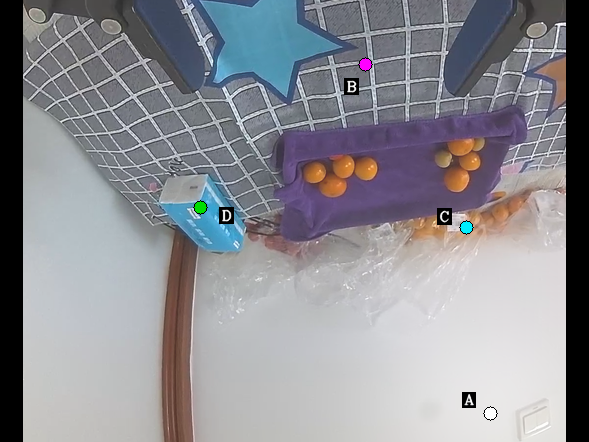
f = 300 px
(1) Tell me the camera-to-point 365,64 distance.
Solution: approximately 28.9 cm
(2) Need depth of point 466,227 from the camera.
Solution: approximately 57.0 cm
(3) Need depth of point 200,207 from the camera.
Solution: approximately 43.3 cm
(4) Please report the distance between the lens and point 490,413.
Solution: approximately 45.5 cm
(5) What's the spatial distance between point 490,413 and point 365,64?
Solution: approximately 70.6 cm
